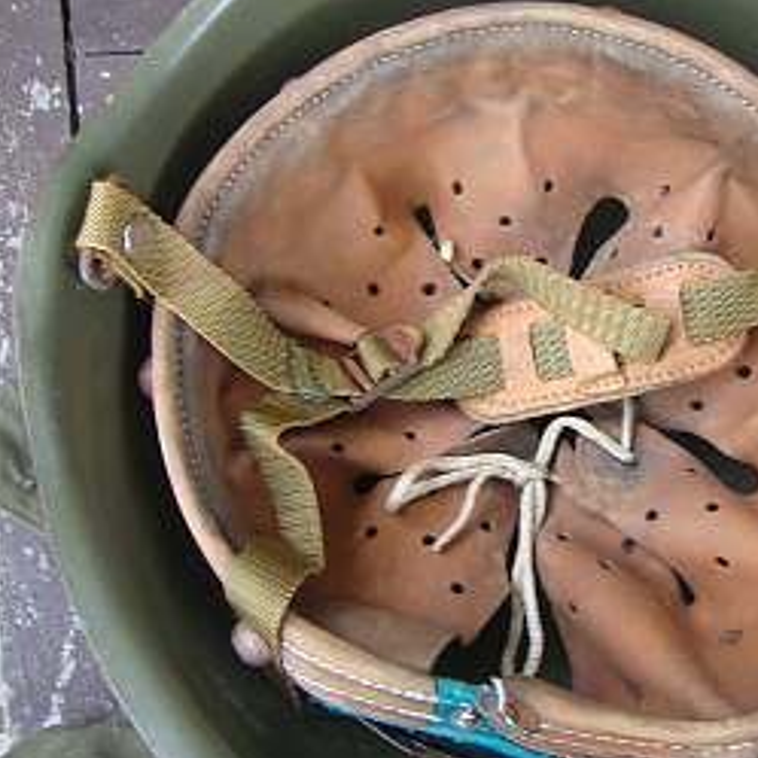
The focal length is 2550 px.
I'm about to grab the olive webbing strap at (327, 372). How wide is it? roughly 0.016 m
